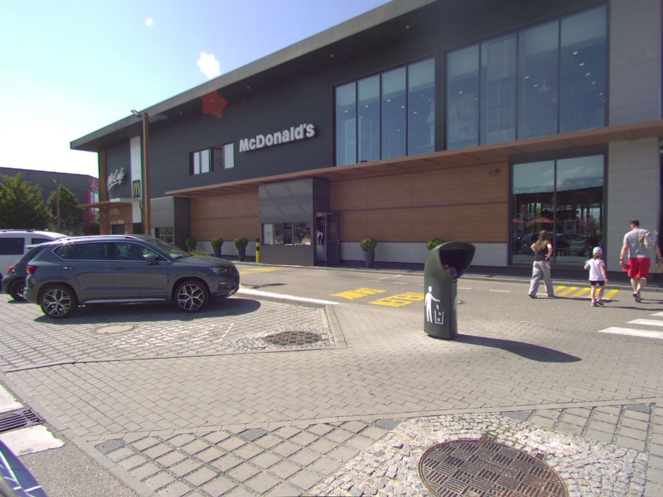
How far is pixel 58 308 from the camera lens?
8.21 metres

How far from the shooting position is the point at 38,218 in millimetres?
35023

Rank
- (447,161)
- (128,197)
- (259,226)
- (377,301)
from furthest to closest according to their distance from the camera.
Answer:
1. (128,197)
2. (259,226)
3. (447,161)
4. (377,301)

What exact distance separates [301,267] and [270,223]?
2.82m

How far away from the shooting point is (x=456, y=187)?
14.8 meters

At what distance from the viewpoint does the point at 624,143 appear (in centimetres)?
1169

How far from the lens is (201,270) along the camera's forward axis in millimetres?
8451

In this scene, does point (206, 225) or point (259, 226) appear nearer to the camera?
point (259, 226)

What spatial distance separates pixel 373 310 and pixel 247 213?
1541 cm

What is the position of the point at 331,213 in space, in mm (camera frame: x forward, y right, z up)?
(18611, 5, 1556)

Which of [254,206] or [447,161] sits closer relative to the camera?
[447,161]

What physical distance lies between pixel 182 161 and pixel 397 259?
666 inches

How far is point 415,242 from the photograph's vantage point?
15959 millimetres

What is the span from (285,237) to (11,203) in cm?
2808

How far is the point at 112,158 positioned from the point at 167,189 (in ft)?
30.6

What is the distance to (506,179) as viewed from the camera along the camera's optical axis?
13727 millimetres

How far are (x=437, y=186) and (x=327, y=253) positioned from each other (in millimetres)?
5876

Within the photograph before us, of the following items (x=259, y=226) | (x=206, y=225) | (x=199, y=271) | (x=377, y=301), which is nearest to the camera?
(x=199, y=271)

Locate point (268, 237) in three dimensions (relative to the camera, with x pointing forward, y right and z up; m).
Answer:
(20.16, -3.09, 0.52)

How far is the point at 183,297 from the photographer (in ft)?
27.5

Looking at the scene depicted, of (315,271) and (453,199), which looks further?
(315,271)

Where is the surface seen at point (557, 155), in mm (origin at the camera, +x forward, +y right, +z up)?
(12718, 6895, 2784)

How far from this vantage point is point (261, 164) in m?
21.7
